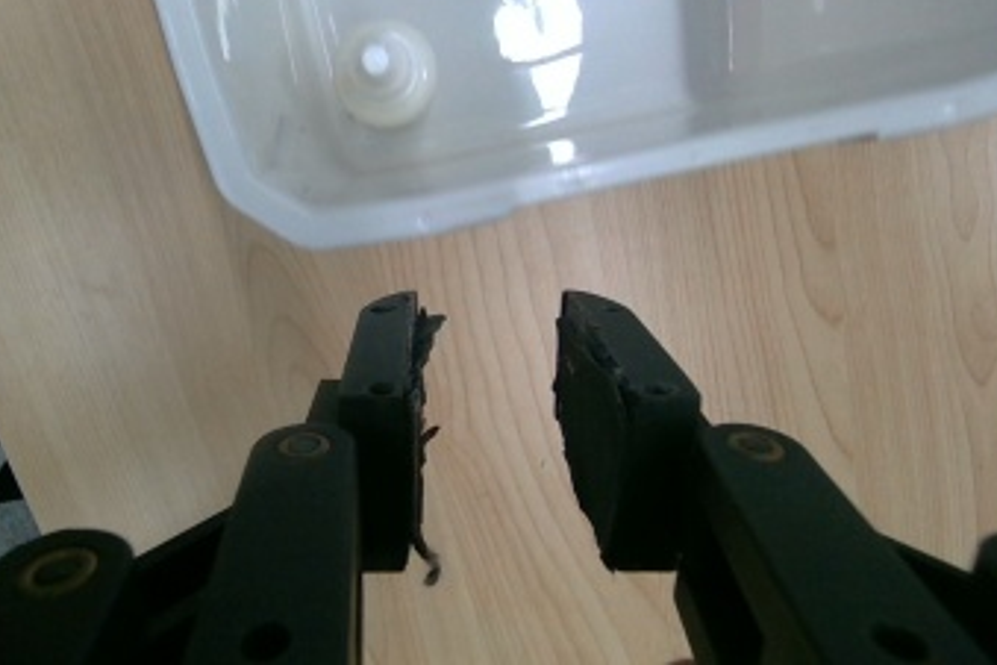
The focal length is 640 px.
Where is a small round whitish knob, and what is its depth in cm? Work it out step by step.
Pixel: (386, 80)
Opposite edges: (385, 22), (385, 127)
Size in pixels = 127 - 22 = 105 px
Physical size: about 3.7 cm
Depth = focal length * physical size / size in pixels = 640 * 3.7 / 105 = 22.6 cm
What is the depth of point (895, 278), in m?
0.26
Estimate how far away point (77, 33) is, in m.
0.22
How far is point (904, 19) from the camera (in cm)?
23.7
